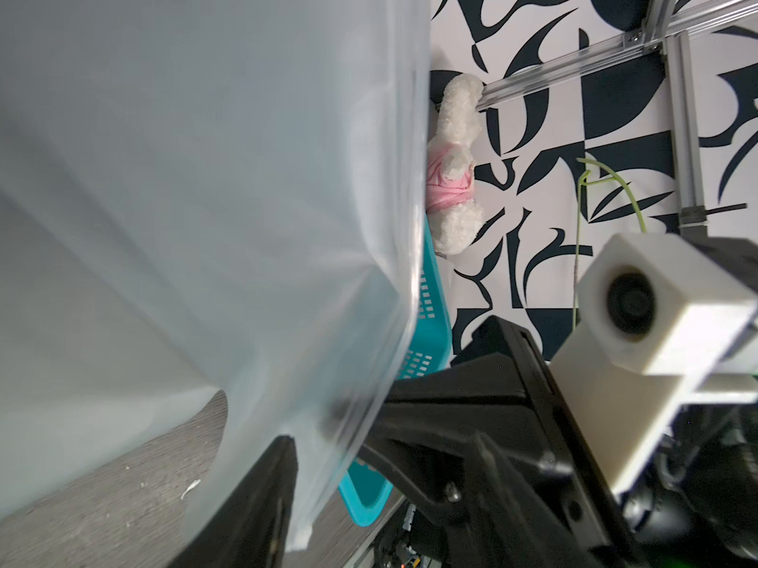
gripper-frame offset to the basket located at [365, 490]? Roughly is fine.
0 inches to the left, 8 inches down and 4 inches forward.

